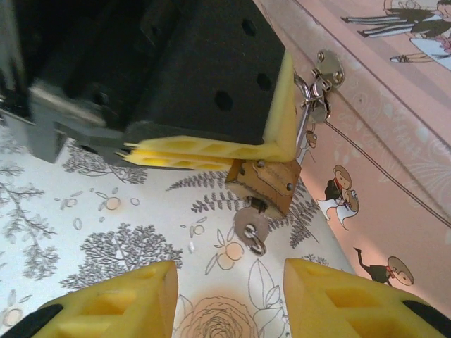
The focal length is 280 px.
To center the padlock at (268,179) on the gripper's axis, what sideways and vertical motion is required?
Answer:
right 0.6 inches, up 0.9 inches
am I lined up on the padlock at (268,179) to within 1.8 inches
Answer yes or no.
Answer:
yes
